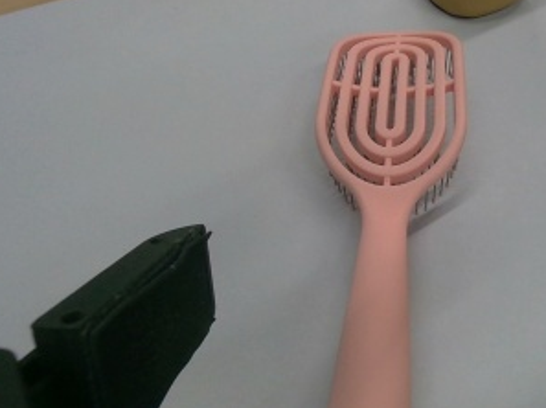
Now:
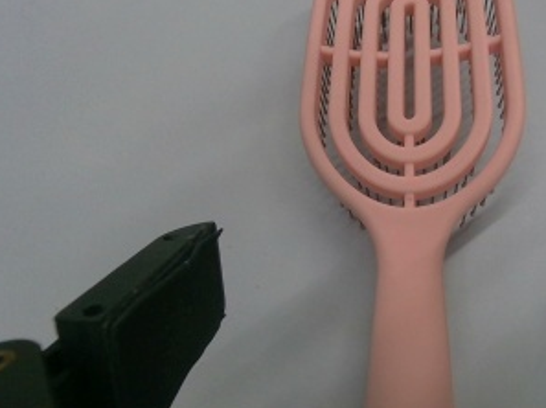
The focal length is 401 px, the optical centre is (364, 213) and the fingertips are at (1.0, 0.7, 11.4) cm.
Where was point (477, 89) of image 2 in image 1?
[436, 113]
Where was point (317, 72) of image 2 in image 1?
[328, 97]
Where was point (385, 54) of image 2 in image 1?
[376, 88]
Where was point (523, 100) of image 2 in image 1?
[465, 114]
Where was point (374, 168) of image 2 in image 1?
[363, 159]
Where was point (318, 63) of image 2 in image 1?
[330, 92]
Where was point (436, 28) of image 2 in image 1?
[413, 76]
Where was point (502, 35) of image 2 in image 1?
[455, 78]
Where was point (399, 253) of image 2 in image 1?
[377, 215]
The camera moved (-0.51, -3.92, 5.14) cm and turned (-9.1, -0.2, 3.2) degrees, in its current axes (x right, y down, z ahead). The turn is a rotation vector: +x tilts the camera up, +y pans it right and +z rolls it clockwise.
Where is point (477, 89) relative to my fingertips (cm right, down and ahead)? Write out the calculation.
In image 1: (436, 113)
Lens distortion: small
Without the rotation = (436, 113) rotated by (9.1, 0.2, -3.2) degrees = (434, 38)
Parallax in y = 38 - 89 = -51 px
Pixels from centre = 38 - 213 = -175 px
Depth = (focal length * move down - pixels from centre * move ahead) / parallax = (401 * (-3.92) - (-175) * 5.14) / (-51) = (-1571.92 - (-899.5)) / (-51) = -672.42 / (-51) = 13.2 cm
Right of the camera = (x - centre x) * depth / focal length = (477 - 364) * 13.2 / 401 = 3.7 cm
Down from the camera = (y - centre y) * depth / focal length = (89 - 213) * 13.2 / 401 = -4.1 cm
Offset = (right, down, depth) - fingertips = (3.7, -4.1, 13.2) - (1.0, 0.7, 11.4) = (2.7, -4.8, 1.8) cm
Is that point where the fingertips would close? no
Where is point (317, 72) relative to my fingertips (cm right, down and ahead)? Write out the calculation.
In image 1: (328, 97)
Lens distortion: small
Without the rotation = (328, 97) rotated by (9.1, 0.2, -3.2) degrees = (319, 26)
Parallax in y = 26 - 72 = -46 px
Pixels from centre = 26 - 213 = -187 px
Depth = (focal length * move down - pixels from centre * move ahead) / parallax = (401 * (-3.92) - (-187) * 5.14) / (-46) = (-1571.92 - (-961.18)) / (-46) = -610.74 / (-46) = 13.3 cm
Right of the camera = (x - centre x) * depth / focal length = (317 - 364) * 13.3 / 401 = -1.6 cm
Down from the camera = (y - centre y) * depth / focal length = (72 - 213) * 13.3 / 401 = -4.7 cm
Offset = (right, down, depth) - fingertips = (-1.6, -4.7, 13.3) - (1.0, 0.7, 11.4) = (-2.6, -5.4, 1.9) cm
Is that point where the fingertips would close? no
